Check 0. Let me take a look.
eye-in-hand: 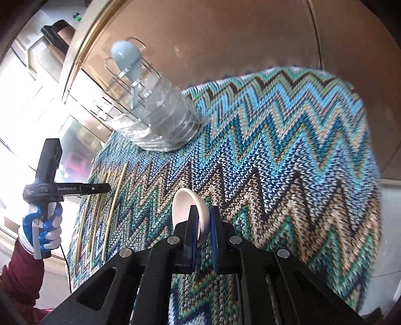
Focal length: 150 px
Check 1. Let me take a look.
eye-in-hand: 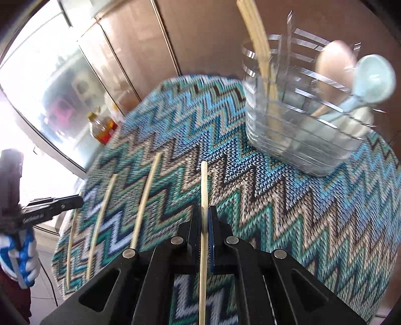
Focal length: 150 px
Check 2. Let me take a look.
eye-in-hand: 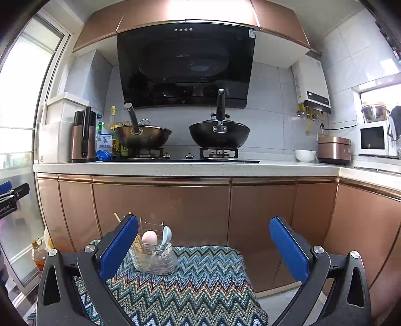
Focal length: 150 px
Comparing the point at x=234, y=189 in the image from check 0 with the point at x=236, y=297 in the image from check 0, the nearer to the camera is the point at x=236, y=297 in the image from check 0.
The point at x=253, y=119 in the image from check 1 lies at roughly 0.16 m from the camera.
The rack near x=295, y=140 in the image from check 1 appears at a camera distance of 0.14 m.
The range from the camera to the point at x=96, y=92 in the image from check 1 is 0.75 m.
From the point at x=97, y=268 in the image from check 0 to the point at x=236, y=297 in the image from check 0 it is 0.26 m.
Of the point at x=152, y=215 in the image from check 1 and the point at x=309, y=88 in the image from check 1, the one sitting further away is the point at x=152, y=215 in the image from check 1.
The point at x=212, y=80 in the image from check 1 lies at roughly 0.31 m from the camera.
